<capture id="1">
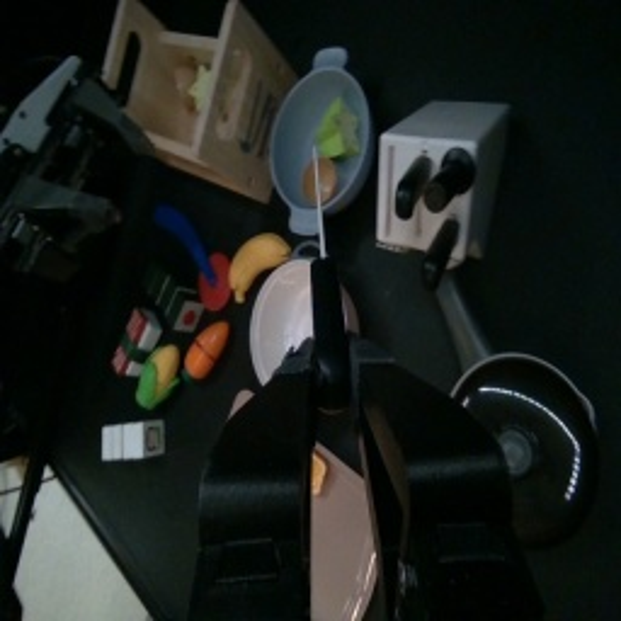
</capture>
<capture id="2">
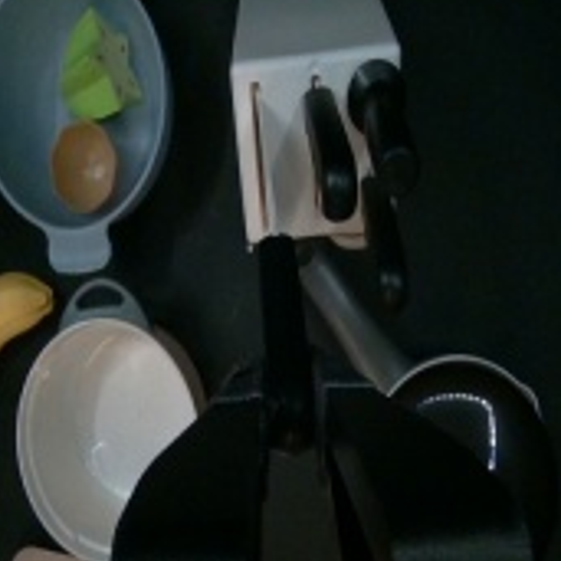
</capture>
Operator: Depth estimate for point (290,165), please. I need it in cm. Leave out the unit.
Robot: 23.0
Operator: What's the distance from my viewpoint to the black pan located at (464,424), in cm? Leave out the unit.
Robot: 34.9
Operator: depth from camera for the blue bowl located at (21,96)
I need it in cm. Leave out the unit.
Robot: 34.0
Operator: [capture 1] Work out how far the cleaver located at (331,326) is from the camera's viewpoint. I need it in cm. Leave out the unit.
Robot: 13.5
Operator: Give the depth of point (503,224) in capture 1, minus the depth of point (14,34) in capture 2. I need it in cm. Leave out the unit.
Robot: 5.0
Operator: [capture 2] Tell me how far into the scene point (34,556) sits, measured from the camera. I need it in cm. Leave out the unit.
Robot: 37.1
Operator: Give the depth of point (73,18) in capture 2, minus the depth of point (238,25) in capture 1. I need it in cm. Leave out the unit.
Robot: -6.3
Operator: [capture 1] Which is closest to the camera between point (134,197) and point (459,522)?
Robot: point (459,522)
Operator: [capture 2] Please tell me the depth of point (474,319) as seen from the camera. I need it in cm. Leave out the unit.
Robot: 35.7
